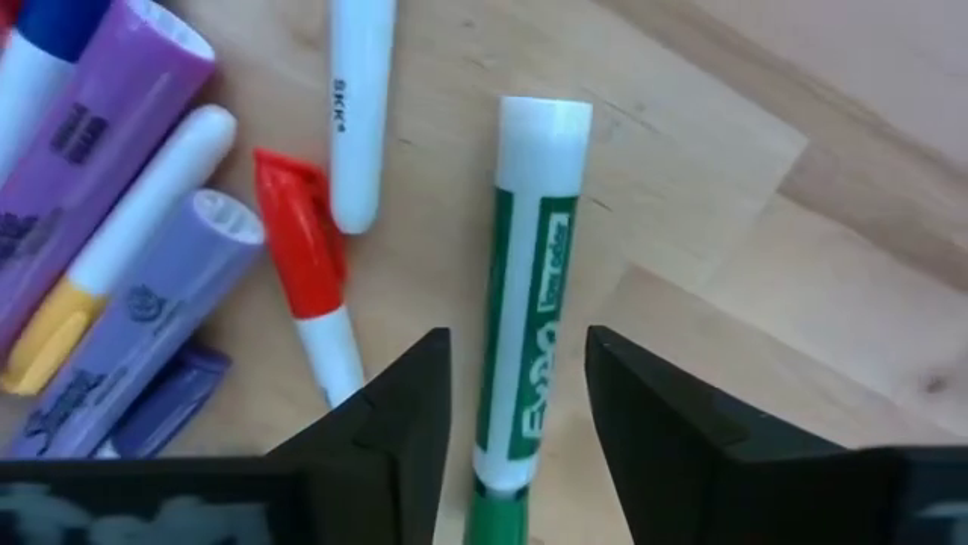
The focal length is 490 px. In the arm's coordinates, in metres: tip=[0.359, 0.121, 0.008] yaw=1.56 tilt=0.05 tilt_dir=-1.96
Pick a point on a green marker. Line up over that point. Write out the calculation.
Green marker: at (521, 303)
Where the gripper would land: (529, 355)
Error right in the image ≈ -0.003 m
Error up in the image ≈ 0.016 m
Image right, in the arm's axes = (cos(yaw), sin(yaw)) = (cos(1.56), sin(1.56)) = (0.011, 1.000)
Image up, in the arm's axes = (-sin(yaw), cos(yaw)) = (-1.000, 0.011)
Move = error right · image right + error up · image up = -0.003 · (0.011, 1.000) + 0.016 · (-1.000, 0.011) = (-0.016, -0.003) m
New position = tip + move = (0.359, 0.121) + (-0.016, -0.003) = (0.343, 0.118) m
Distance to move = √((-0.016)² + (-0.003)²) = 0.016 m
Lined up to begin with (within 0.02 m)? 0.016 < 0.02, so yes
